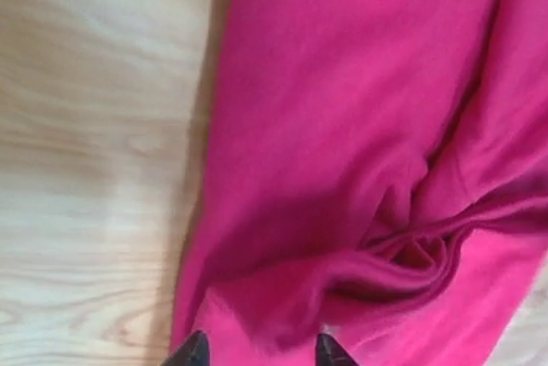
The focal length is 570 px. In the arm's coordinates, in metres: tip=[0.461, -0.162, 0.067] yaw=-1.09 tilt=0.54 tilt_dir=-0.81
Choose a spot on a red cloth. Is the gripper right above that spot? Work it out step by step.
Red cloth: at (424, 70)
Going straight down, the gripper lands at: (187, 248)
Error right in the picture ≈ 0.081 m
Error up in the picture ≈ 0.043 m
Picture right, in the arm's axes = (cos(yaw), sin(yaw)) = (cos(-1.09), sin(-1.09)) = (0.462, -0.887)
Picture up, in the arm's axes = (-sin(yaw), cos(yaw)) = (0.887, 0.462)
Move = error right * picture right + error up * picture up = 0.081 * (0.462, -0.887) + 0.043 * (0.887, 0.462) = (0.076, -0.052) m
New position = tip + move = (0.461, -0.162) + (0.076, -0.052) = (0.537, -0.214) m
Distance to move = sqrt(0.076^2 + (-0.052)^2) = 0.092 m
Lined up (within 0.02 m)? 0.092 >= 0.02, so no
